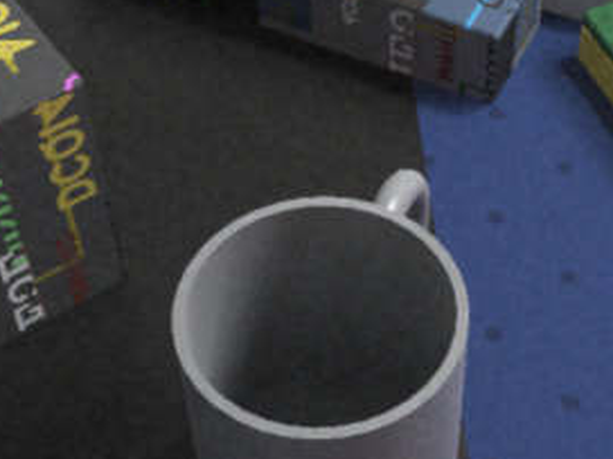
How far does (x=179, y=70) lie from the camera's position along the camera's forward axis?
53.7 centimetres

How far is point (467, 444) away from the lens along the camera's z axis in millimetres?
432

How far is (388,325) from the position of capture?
41.9 centimetres

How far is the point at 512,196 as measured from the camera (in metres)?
0.492

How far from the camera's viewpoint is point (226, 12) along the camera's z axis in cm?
55.4
